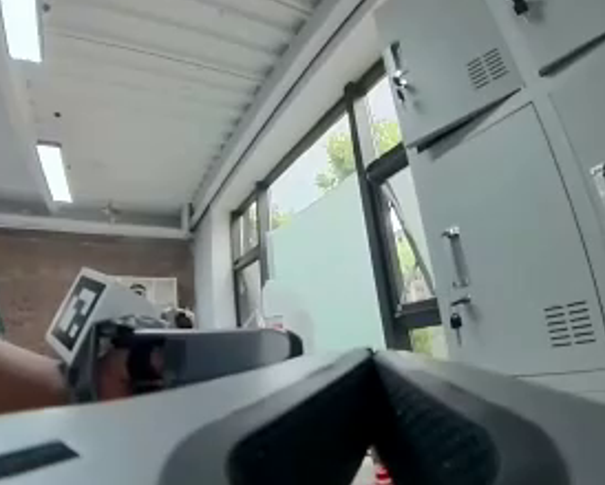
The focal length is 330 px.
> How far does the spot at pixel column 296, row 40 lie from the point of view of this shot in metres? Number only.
2.03
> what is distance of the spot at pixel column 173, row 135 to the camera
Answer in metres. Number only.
3.10
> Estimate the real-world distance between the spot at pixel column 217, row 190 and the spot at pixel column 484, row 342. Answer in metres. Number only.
3.74
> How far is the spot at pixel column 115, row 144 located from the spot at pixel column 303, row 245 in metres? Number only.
2.11
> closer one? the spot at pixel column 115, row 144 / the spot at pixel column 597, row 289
spot at pixel column 597, row 289
